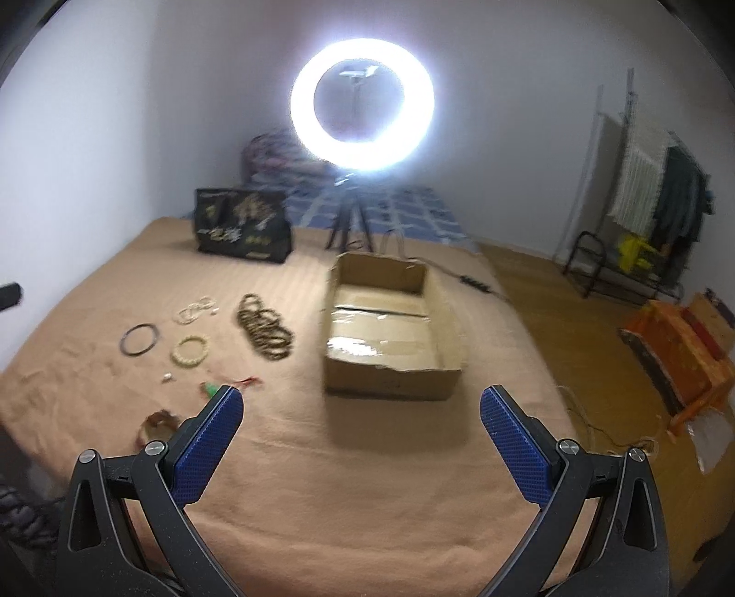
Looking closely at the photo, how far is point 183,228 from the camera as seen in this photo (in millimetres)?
658

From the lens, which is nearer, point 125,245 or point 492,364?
point 492,364

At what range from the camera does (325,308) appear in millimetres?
410

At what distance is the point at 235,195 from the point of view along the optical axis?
1.696 ft

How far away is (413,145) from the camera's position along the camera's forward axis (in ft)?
1.409

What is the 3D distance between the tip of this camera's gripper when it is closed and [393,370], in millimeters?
171

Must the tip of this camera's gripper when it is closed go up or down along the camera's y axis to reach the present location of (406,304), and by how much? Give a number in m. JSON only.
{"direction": "up", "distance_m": 0.039}

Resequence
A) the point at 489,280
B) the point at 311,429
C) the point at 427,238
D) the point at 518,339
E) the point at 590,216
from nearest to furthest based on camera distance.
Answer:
the point at 311,429
the point at 518,339
the point at 489,280
the point at 427,238
the point at 590,216

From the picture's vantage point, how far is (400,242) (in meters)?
0.737

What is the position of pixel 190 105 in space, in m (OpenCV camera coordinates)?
(-0.567, -0.661, 0.631)

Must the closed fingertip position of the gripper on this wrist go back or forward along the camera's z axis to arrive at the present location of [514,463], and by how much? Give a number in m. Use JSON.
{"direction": "back", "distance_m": 0.055}

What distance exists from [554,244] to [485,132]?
39.20 inches

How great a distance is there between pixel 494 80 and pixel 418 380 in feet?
5.956

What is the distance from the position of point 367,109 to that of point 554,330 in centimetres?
120.0

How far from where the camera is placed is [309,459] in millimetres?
261

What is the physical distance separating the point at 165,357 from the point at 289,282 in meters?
0.265

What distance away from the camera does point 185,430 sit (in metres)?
0.072

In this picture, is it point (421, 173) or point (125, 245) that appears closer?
point (125, 245)

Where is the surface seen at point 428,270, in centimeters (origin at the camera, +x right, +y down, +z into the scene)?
(11.8, -6.1, 48.4)

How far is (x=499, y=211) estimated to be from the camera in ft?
5.528

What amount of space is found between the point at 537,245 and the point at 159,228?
2.217m

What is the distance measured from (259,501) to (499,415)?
0.247 meters

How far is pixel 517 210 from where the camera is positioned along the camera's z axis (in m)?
1.658

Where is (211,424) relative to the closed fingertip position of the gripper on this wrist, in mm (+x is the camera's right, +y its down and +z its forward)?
(-52, 3, -50)

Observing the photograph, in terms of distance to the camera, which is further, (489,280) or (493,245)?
(493,245)

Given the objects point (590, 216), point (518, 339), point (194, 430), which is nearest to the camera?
point (194, 430)

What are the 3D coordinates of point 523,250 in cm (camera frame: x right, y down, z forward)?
(119.3, -40.7, 181.7)
